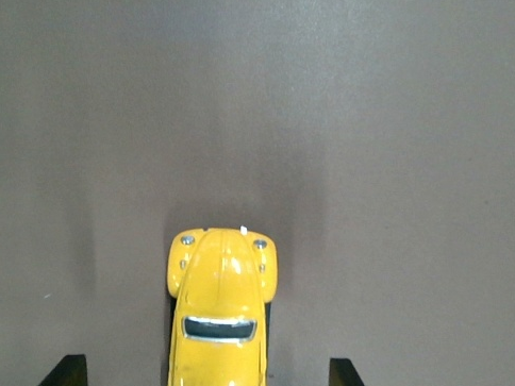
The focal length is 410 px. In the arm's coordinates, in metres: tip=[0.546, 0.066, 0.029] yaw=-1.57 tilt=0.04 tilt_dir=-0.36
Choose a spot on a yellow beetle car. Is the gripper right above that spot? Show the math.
Yellow beetle car: at (218, 346)
Going straight down, the gripper lands at: (211, 366)
Error right in the picture ≈ 0.003 m
Error up in the picture ≈ 0.010 m
Picture right, in the arm's axes = (cos(yaw), sin(yaw)) = (cos(-1.57), sin(-1.57)) = (0.001, -1.000)
Picture up, in the arm's axes = (-sin(yaw), cos(yaw)) = (1.000, 0.001)
Move = error right × picture right + error up × picture up = 0.003 × (0.001, -1.000) + 0.010 × (1.000, 0.001) = (0.010, -0.003) m
Target = tip + move = (0.546, 0.066) + (0.010, -0.003) = (0.556, 0.063) m
Distance to move = √(0.010² + (-0.003)²) = 0.010 m
Lined up (within 0.02 m)? 0.010 < 0.02, so yes
